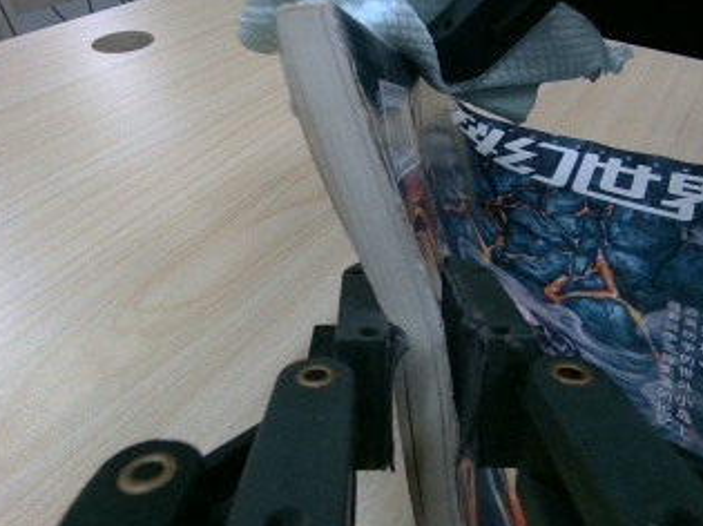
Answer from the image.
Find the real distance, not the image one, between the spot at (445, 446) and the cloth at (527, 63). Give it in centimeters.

Just about 12.3 cm.

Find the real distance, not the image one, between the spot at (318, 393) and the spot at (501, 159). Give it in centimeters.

Just about 23.4 cm.

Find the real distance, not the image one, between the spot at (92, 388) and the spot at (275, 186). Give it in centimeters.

Just about 13.4 cm.

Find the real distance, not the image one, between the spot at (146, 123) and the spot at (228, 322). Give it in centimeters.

Just about 18.1 cm.

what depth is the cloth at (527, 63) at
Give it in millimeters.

About 150 mm from the camera.

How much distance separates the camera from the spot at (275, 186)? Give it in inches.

Roughly 10.5 in.

